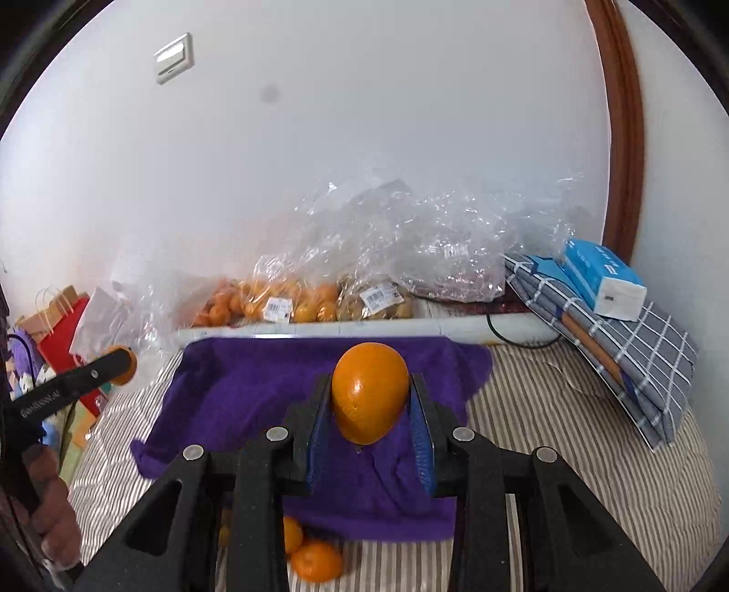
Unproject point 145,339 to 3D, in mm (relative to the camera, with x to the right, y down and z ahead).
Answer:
(-342, 45, 327)

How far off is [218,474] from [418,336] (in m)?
0.27

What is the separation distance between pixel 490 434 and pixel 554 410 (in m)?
0.08

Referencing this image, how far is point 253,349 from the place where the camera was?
1.145 ft

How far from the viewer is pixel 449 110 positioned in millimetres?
336

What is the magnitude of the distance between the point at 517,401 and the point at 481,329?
0.322ft

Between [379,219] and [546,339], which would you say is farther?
[379,219]

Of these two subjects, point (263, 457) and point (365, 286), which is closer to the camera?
point (263, 457)

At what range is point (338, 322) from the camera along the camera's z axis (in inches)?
14.33

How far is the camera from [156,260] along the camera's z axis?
49.3 centimetres

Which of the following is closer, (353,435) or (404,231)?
(353,435)

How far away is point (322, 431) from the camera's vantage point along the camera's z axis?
86mm

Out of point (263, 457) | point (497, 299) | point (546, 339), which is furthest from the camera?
point (497, 299)

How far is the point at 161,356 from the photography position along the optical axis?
398 mm

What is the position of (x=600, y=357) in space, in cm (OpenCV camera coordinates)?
(24.7, 5.1, 22.3)

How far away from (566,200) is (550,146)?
10.0 centimetres

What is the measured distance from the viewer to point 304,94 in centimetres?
32.9

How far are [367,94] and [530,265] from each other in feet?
1.11

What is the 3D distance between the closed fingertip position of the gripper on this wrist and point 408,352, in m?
0.18

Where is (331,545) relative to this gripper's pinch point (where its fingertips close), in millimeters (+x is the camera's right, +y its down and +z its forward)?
(-31, 145, 29)

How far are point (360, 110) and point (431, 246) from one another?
237mm

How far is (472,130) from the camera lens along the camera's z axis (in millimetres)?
350

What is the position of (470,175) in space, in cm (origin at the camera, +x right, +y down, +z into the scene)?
(16.1, -21.6, 39.2)

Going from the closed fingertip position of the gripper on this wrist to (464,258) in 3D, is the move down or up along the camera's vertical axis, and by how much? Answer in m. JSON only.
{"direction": "up", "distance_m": 0.108}

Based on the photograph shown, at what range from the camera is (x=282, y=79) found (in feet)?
1.02

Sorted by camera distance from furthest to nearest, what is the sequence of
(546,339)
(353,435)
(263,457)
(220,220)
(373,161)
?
(220,220) → (373,161) → (546,339) → (353,435) → (263,457)

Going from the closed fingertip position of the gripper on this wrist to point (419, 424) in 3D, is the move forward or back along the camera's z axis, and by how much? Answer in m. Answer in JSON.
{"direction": "back", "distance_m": 0.041}
